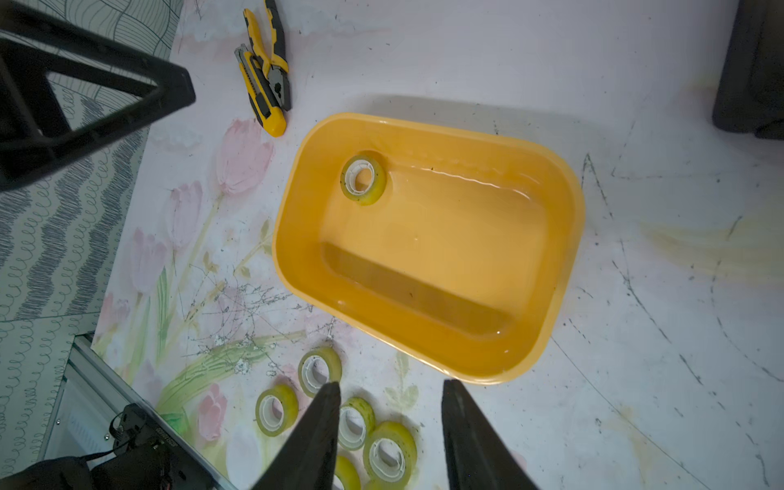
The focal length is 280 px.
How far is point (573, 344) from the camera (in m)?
0.222
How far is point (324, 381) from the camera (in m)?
0.304
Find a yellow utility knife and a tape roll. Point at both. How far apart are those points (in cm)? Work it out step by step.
Yellow utility knife: at (265, 104), depth ≈ 35.8 cm
Tape roll: at (276, 404), depth ≈ 32.5 cm
Offset across the image ≈ 34.7 cm
Depth offset = 35.8 - 32.5 = 3.3 cm
Distance = √(offset across the image² + depth offset²) = √(34.7² + 3.3²) = 34.9 cm
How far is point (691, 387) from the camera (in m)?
0.194
